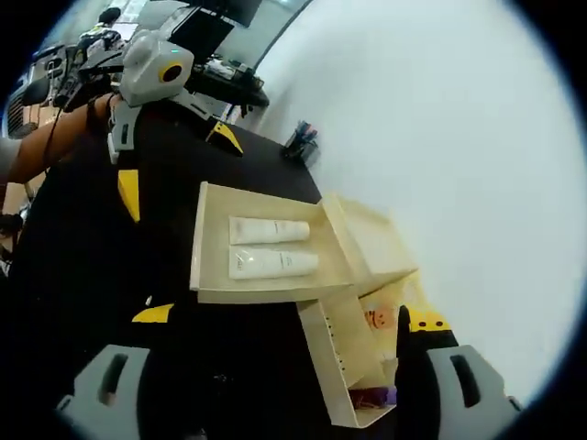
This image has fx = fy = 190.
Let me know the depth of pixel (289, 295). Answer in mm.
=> About 196 mm from the camera.
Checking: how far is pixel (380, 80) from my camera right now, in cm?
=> Close to 45 cm.
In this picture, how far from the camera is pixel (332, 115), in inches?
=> Close to 24 in.
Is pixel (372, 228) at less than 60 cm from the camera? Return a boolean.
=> True
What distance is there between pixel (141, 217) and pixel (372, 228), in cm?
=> Around 35 cm.
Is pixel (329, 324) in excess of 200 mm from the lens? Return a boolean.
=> True
